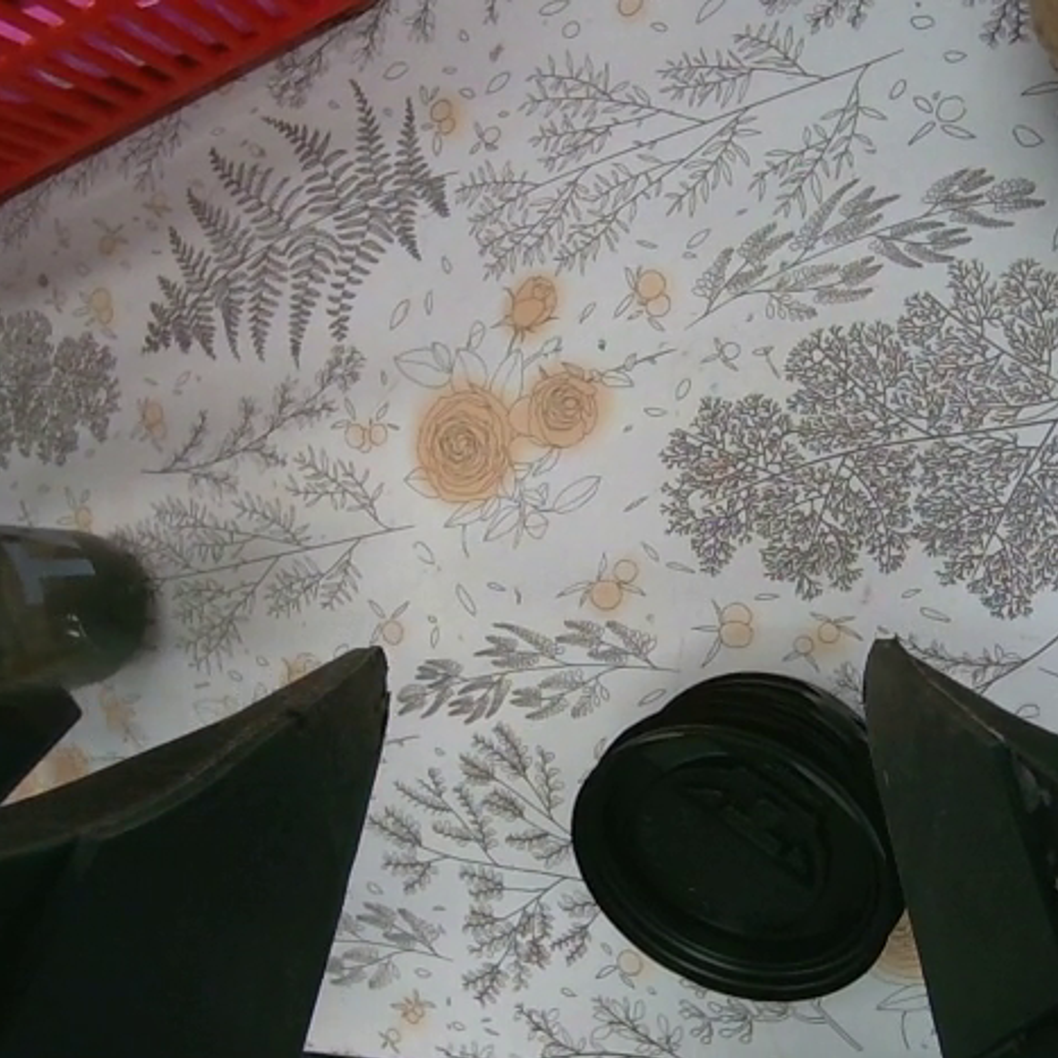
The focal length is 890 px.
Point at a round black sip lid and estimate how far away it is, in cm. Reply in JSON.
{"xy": [730, 839], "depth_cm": 25.6}
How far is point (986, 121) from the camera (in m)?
0.265
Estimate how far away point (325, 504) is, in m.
0.350
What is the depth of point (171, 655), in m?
0.379
